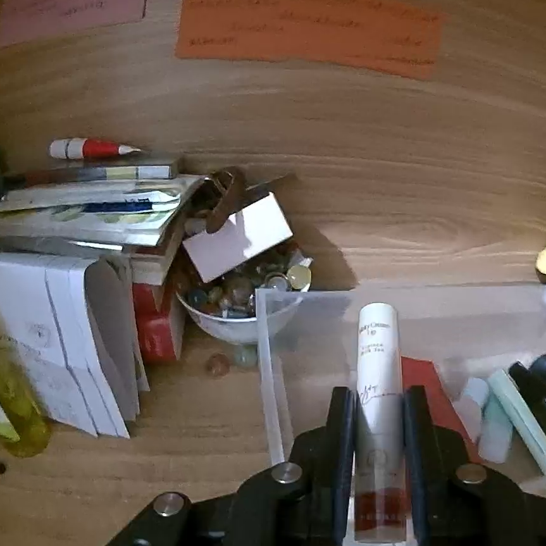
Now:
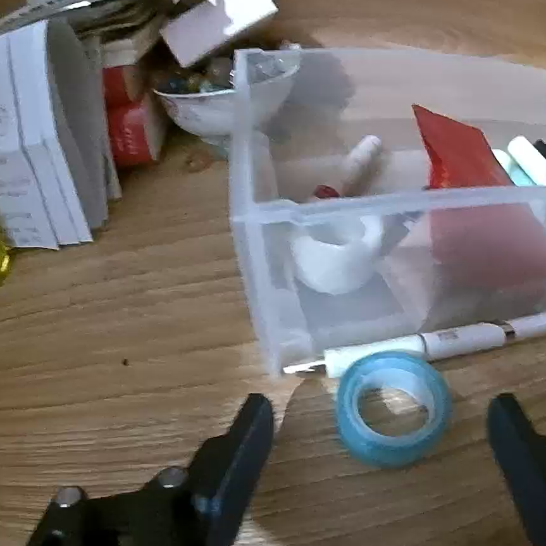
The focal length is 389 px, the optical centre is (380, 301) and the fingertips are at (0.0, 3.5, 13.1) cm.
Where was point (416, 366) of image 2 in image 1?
out of view
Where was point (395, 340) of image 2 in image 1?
out of view
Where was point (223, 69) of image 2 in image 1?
[243, 292]
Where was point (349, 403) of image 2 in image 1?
out of view
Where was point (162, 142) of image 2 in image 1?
[182, 333]
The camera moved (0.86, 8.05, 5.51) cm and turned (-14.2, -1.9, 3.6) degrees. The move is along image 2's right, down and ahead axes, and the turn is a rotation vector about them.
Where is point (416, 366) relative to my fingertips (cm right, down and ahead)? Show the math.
Same point in image 1: out of view, so can't triangulate
Estimated depth ≈ 13.8 cm
Right of the camera = (x - centre x) · depth / focal length = (416 - 380) · 13.8 / 389 = 1.3 cm
Down from the camera = (y - centre y) · depth / focal length = (366 - 301) · 13.8 / 389 = 2.3 cm
From the fingertips = (right, down, depth) - fingertips = (1.3, 2.3, 13.8) - (0.0, 3.5, 13.1) = (1.3, -1.2, 0.7) cm
Between the fingers? maybe
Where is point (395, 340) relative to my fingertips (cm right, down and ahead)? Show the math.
Same point in image 1: out of view, so can't triangulate
Estimated depth ≈ 15.0 cm
Right of the camera = (x - centre x) · depth / focal length = (395 - 380) · 15.0 / 389 = 0.6 cm
Down from the camera = (y - centre y) · depth / focal length = (340 - 301) · 15.0 / 389 = 1.5 cm
From the fingertips = (right, down, depth) - fingertips = (0.6, 1.5, 15.0) - (0.0, 3.5, 13.1) = (0.6, -2.0, 1.9) cm
Between the fingers? no
